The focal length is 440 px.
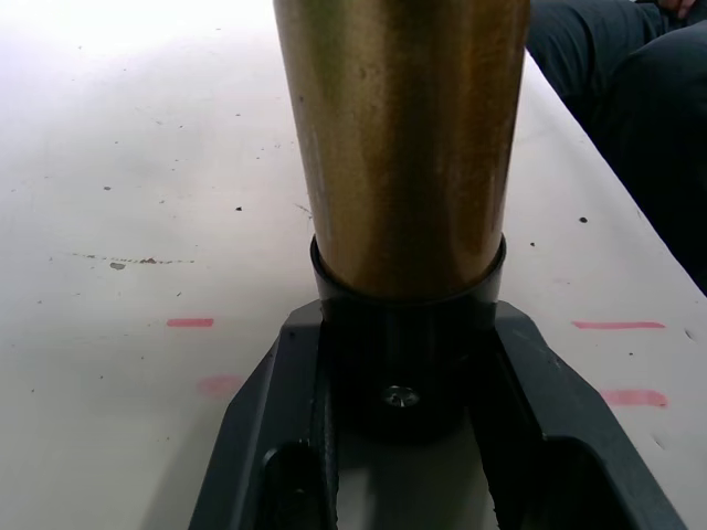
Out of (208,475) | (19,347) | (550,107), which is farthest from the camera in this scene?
(550,107)

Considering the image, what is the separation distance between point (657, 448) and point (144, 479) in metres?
0.101

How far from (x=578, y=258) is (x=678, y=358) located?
0.035m

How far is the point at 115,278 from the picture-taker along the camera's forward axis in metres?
0.116

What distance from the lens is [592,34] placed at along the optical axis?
717 millimetres

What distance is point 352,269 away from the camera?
0.204 feet

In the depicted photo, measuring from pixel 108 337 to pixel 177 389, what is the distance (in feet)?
0.082

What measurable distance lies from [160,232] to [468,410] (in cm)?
9.9

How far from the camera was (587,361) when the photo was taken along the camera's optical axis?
9.8cm

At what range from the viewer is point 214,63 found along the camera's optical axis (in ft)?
0.681

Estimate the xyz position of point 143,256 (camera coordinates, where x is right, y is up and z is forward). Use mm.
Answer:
(-60, 2, 121)

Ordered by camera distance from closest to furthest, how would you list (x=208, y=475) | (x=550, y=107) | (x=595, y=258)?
(x=208, y=475) → (x=595, y=258) → (x=550, y=107)

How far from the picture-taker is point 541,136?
170 mm

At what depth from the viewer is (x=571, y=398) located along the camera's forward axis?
0.201 ft

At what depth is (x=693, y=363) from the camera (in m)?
0.098

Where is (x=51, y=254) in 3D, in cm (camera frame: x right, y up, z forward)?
(-8.7, 0.2, 12.2)

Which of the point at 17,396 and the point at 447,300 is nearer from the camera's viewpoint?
the point at 447,300

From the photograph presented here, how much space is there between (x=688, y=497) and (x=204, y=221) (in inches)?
5.21

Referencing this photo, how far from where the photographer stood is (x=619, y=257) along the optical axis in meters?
0.123

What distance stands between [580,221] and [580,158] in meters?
0.039

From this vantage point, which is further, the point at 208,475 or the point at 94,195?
the point at 94,195

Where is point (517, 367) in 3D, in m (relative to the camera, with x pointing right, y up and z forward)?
(0.025, -0.016, 0.065)

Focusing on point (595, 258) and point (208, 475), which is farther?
point (595, 258)
